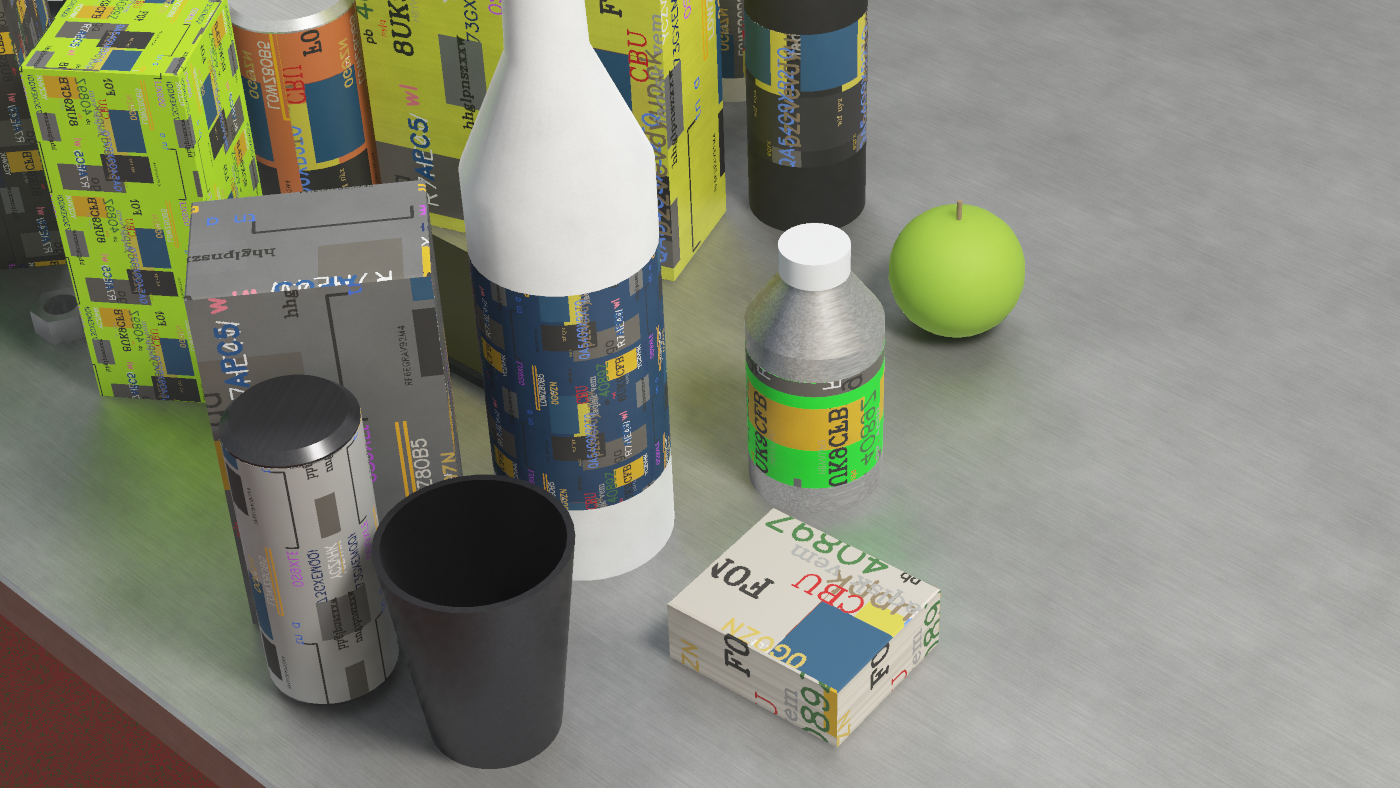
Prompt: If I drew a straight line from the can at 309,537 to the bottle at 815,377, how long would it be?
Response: Approx. 22.4 cm

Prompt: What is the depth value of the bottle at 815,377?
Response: Approx. 98.1 cm

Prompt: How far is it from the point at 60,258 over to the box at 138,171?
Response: Approx. 18.8 cm

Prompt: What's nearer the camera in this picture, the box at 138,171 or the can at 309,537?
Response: The can

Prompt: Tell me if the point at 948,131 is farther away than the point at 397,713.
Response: Yes

